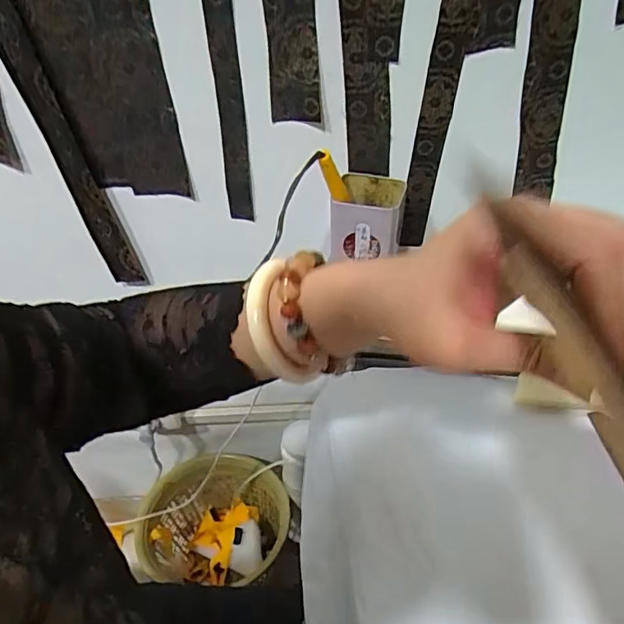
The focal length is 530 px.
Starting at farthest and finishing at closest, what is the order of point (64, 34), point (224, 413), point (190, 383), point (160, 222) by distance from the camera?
point (224, 413)
point (160, 222)
point (64, 34)
point (190, 383)

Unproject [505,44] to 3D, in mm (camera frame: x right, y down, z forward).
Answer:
(179, -241, 515)

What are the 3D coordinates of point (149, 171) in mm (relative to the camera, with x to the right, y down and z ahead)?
(-170, -144, 598)

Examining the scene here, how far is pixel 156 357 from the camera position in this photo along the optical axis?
14.16 inches

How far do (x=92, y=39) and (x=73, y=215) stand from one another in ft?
0.614

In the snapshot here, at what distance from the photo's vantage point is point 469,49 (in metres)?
0.517

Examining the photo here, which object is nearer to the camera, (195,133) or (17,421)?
(17,421)

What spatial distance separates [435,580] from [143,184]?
493mm

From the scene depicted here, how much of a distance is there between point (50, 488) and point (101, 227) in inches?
16.86

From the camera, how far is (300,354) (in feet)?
1.014

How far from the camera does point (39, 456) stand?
272 mm

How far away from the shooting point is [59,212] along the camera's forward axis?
2.058ft

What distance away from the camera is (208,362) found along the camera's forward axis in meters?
0.345

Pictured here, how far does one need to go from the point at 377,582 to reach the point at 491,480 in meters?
0.136

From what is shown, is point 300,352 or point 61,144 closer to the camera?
point 300,352

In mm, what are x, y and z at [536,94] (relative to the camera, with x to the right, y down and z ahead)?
(225, -211, 549)

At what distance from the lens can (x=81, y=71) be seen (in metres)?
0.540

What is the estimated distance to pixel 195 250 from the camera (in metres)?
0.668

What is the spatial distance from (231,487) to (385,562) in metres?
0.691

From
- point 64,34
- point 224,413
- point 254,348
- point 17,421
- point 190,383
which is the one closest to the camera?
point 17,421

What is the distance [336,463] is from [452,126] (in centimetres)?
36.1

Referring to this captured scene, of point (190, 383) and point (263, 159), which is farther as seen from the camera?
point (263, 159)

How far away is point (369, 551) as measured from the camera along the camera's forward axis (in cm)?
41.4
